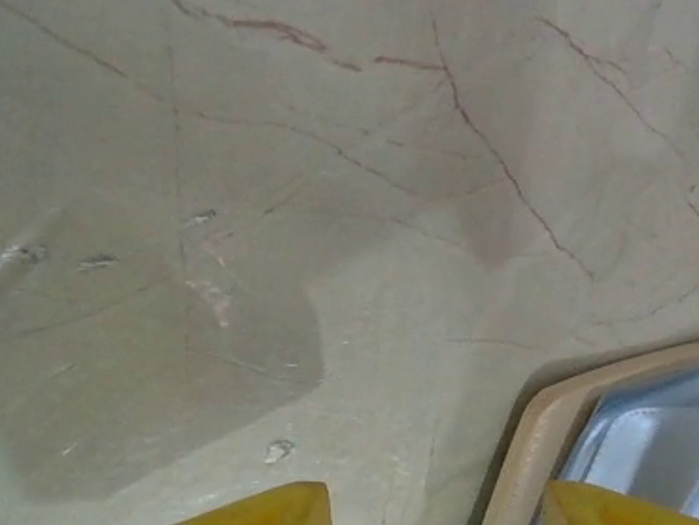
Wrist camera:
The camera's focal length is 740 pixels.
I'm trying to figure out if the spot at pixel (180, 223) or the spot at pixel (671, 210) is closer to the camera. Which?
Looking at the spot at pixel (180, 223) and the spot at pixel (671, 210), the camera sits closer to the spot at pixel (180, 223).
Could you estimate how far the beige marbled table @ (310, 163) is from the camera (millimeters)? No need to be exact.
In this image, the depth of the beige marbled table @ (310, 163) is roughly 88 mm.
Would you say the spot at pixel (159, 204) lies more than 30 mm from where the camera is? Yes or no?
yes
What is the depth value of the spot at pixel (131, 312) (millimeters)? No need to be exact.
The distance from the camera to the spot at pixel (131, 312) is 87 mm.
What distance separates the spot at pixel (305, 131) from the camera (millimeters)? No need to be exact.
Looking through the camera, the spot at pixel (305, 131) is about 85 mm away.
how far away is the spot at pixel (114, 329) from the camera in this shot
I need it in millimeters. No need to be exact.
The distance from the camera to the spot at pixel (114, 329) is 87 mm.
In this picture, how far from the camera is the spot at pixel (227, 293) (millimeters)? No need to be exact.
The range from the camera to the spot at pixel (227, 293) is 93 mm.
